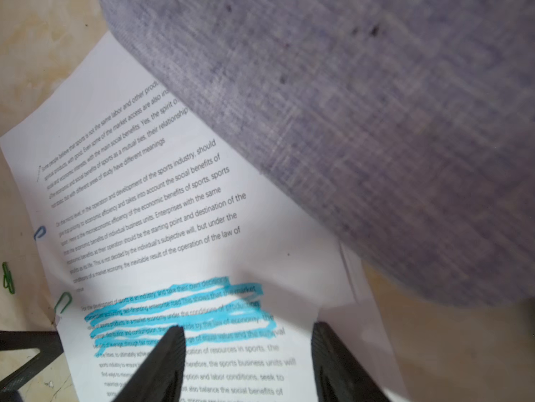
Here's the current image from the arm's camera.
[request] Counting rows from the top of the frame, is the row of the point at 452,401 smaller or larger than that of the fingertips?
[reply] larger
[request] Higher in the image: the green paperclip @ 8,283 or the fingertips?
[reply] the green paperclip @ 8,283
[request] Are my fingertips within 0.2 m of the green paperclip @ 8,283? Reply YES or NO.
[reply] NO
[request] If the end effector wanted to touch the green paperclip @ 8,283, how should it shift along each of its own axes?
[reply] left: 0.220 m; down: 0.067 m; forward: 0.104 m
